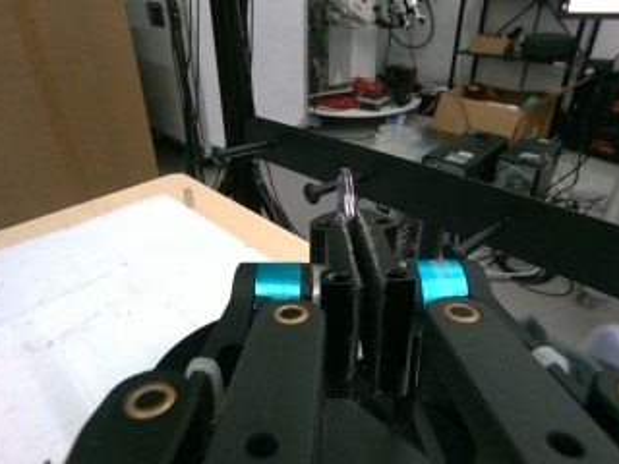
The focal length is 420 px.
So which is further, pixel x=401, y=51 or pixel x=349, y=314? pixel x=401, y=51
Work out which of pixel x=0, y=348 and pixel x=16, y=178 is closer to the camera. pixel x=0, y=348
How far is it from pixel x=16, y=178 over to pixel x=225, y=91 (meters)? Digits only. 0.94
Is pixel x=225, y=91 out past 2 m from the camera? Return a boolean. false
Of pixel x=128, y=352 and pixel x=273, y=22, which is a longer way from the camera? pixel x=273, y=22
